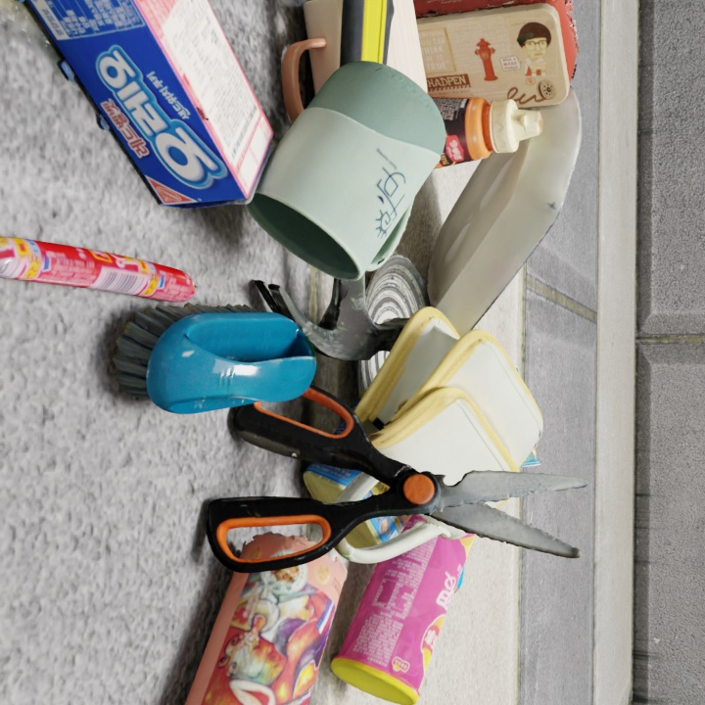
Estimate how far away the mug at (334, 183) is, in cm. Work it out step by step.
Endpoints: (403, 73), (307, 264)
Actual size ≈ 12.8 cm
Apparent size = √((403 − 307)² + (264 − 73)²) = 214 px
Focal length ≈ 900 px
Distance = focal length × actual size ÷ apparent size = 900 × 12.8 ÷ 214 = 53.8 cm
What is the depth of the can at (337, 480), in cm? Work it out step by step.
Endpoints: (310, 463), (393, 539)
Actual size ≈ 8.4 cm
Apparent size = √((393 − 310)² + (539 − 463)²) = 113 px
Distance = focal length × actual size ÷ apparent size = 900 × 8.4 ÷ 113 = 66.9 cm
